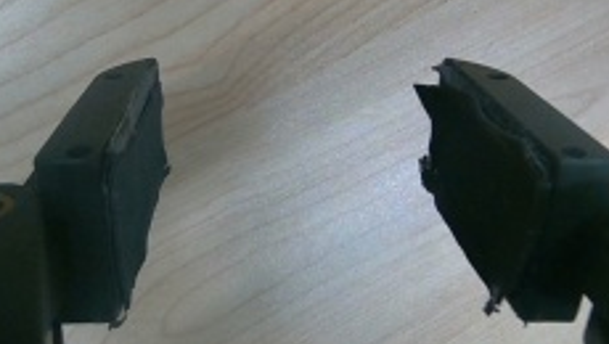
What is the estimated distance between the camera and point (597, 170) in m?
0.079

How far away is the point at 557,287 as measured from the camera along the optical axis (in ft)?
0.288

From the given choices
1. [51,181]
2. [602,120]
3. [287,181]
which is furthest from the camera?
[602,120]

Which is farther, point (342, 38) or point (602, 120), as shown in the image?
point (602, 120)

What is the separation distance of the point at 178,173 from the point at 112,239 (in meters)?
0.083

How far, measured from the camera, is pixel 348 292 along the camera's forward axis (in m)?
0.175

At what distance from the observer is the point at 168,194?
0.161 m

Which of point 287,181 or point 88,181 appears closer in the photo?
point 88,181

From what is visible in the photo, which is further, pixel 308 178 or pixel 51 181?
pixel 308 178

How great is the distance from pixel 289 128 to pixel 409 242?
1.98 inches

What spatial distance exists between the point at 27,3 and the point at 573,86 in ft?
0.549

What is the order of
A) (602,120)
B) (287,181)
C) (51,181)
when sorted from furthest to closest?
1. (602,120)
2. (287,181)
3. (51,181)

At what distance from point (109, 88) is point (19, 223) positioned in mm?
35

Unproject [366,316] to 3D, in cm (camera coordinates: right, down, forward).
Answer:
(1.8, 4.2, 17.7)

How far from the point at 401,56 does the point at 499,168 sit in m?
0.089

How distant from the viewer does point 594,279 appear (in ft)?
0.275

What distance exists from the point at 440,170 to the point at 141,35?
91 millimetres

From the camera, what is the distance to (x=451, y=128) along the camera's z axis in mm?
109

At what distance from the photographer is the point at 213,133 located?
0.163m

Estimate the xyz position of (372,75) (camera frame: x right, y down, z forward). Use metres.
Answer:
(0.020, -0.029, 0.173)

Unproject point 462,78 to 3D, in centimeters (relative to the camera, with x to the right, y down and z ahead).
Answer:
(2.8, -1.7, 10.6)

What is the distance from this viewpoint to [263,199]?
0.550 feet

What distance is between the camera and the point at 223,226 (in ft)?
0.543
